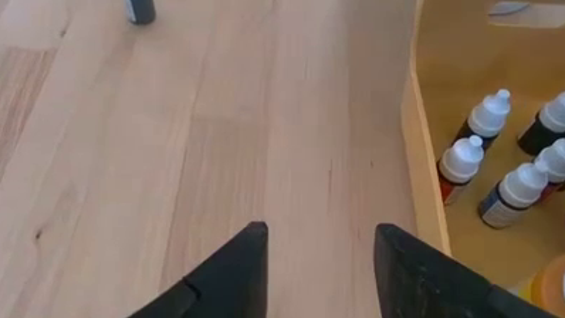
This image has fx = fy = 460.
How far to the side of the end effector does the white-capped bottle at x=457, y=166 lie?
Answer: Right: 0.072 m.
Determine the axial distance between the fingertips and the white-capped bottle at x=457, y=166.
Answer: Around 0.111 m.
